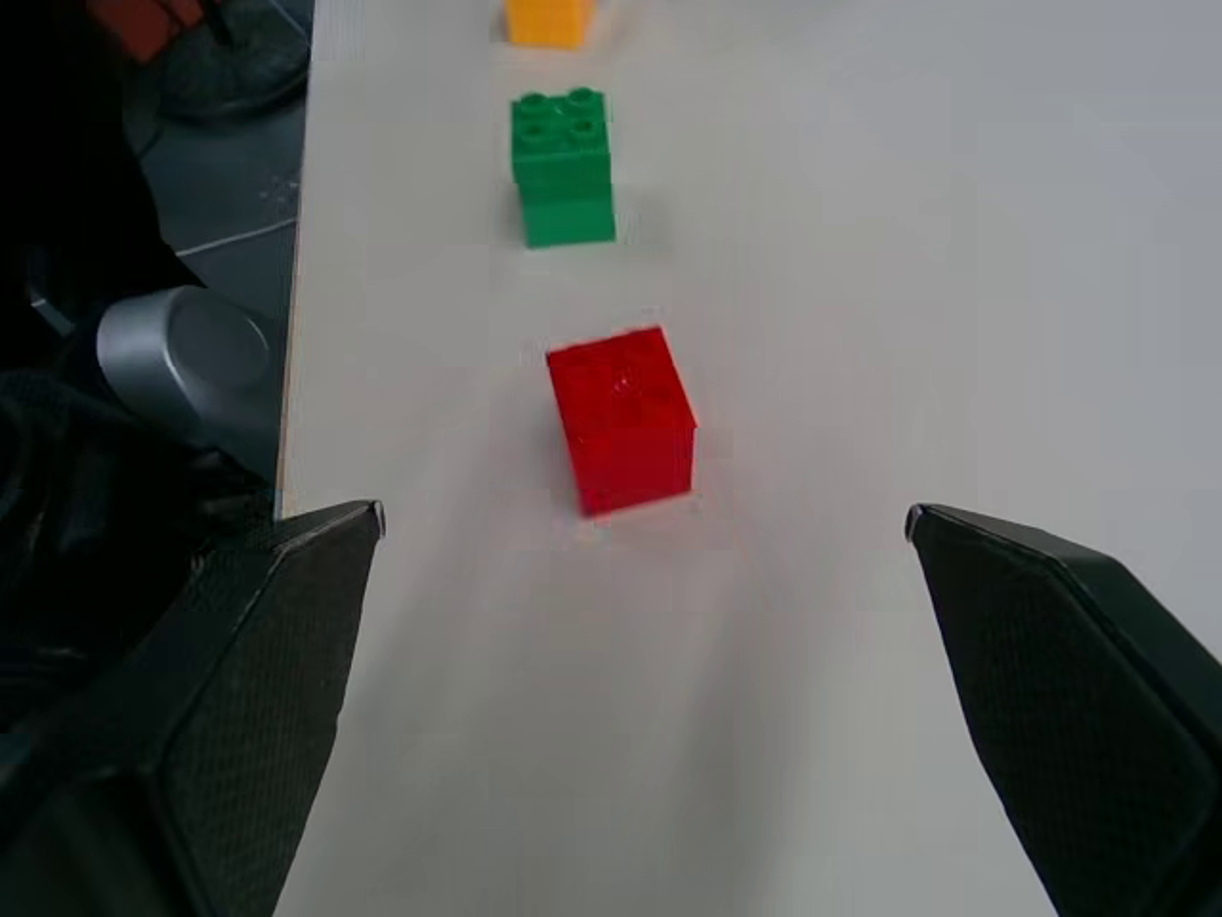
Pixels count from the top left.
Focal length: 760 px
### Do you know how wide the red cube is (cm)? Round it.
3 cm

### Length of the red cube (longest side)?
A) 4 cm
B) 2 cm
A) 4 cm

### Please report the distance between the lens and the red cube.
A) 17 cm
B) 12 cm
A) 17 cm

